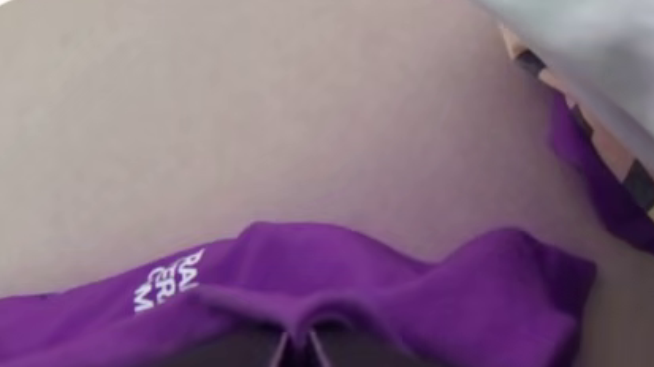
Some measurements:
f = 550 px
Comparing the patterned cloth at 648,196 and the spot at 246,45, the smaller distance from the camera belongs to the patterned cloth at 648,196.
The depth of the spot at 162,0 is 22.2 cm.
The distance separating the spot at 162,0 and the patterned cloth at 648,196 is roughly 20.6 cm.
